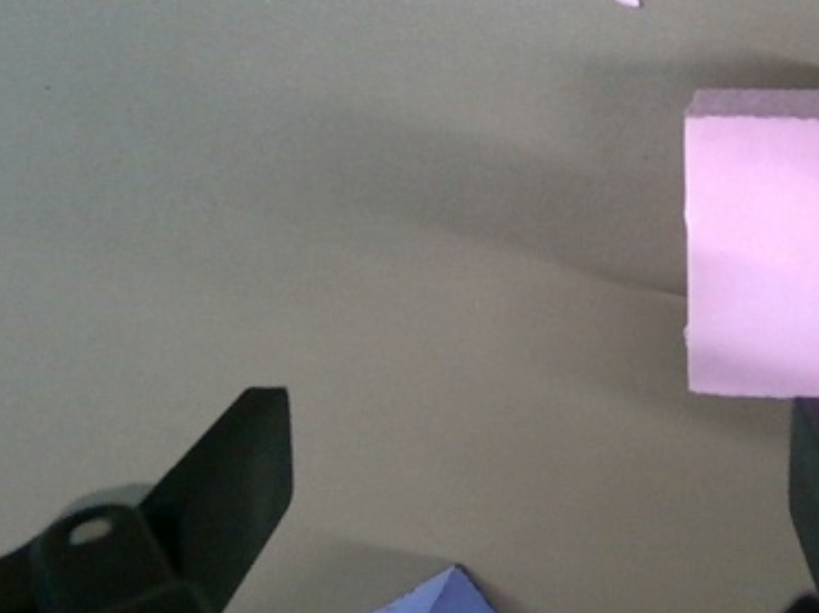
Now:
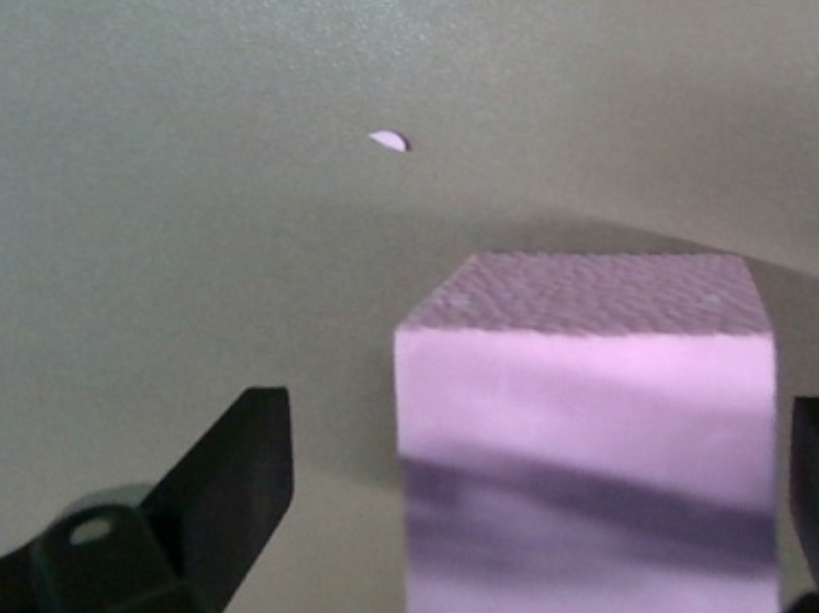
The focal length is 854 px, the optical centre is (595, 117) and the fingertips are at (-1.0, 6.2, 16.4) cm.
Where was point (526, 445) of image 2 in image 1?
[783, 204]
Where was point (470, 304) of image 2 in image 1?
[727, 108]
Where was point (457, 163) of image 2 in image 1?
[684, 16]
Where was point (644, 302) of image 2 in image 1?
out of view
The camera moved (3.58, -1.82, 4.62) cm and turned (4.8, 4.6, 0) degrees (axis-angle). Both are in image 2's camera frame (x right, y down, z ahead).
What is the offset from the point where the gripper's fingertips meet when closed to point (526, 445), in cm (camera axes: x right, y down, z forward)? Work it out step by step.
Same point in image 1: (783, 204)
Lens distortion: small
Corrected for the turn = (783, 204) rotated by (-4.8, -4.6, 0) degrees = (714, 275)
Shift in x = 714 − 526 = 188 px
Pixels from centre = 714 − 595 = 119 px
Depth = (focal length × move right − pixels from centre × move ahead) / shift = (854 × 3.58 − 119 × 4.62) / 188 = (3057.32 − 549.78) / 188 = 2507.54 / 188 = 13.3 cm
Right of the camera = (x − centre x) × depth / focal length = (526 − 595) × 13.3 / 854 = -1.1 cm
Down from the camera = (y − centre y) × depth / focal length = (445 − 117) × 13.3 / 854 = 5.1 cm
Offset = (right, down, depth) − fingertips = (-1.1, 5.1, 13.3) − (-1.0, 6.2, 16.4) = (-0.1, -1.1, -3.1) cm
Between the fingers? maybe
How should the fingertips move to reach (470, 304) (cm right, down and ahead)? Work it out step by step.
Same point in image 1: (727, 108)
Lens distortion: small
Corrected for the turn = (727, 108) rotated by (-4.8, -4.6, 0) degrees = (658, 179)
Shift in x = 658 − 470 = 188 px
Pixels from centre = 658 − 595 = 63 px
Depth = (focal length × move right − pixels from centre × move ahead) / shift = (854 × 3.58 − 63 × 4.62) / 188 = (3057.32 − 291.06) / 188 = 2766.26 / 188 = 14.7 cm
Right of the camera = (x − centre x) × depth / focal length = (470 − 595) × 14.7 / 854 = -2.2 cm
Down from the camera = (y − centre y) × depth / focal length = (304 − 117) × 14.7 / 854 = 3.2 cm
Offset = (right, down, depth) − fingertips = (-2.2, 3.2, 14.7) − (-1.0, 6.2, 16.4) = (-1.2, -3.0, -1.7) cm
Between the fingers? no
